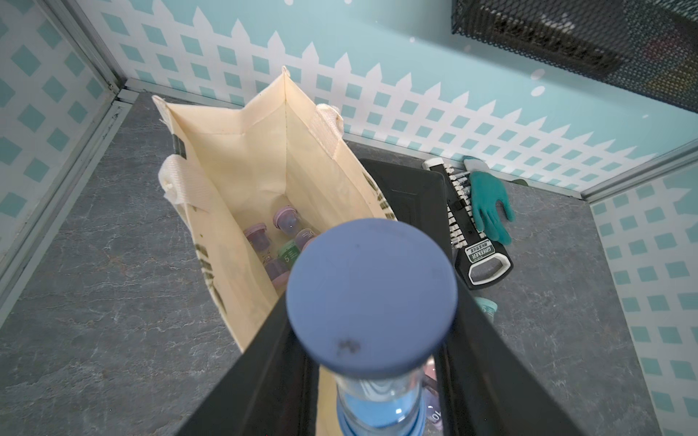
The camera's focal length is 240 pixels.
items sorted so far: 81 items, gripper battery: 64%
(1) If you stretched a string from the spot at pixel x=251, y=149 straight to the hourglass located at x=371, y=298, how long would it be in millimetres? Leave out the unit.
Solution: 259
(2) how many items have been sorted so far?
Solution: 81 items
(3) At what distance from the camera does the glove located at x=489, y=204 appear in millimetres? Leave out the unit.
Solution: 546
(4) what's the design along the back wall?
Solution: it has a white picket fence design with a lattice of diamond shapes on a pale blue background.
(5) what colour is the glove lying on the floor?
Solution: teal green
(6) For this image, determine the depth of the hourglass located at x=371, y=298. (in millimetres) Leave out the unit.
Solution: 69
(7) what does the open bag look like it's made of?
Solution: canvas or similar fabric
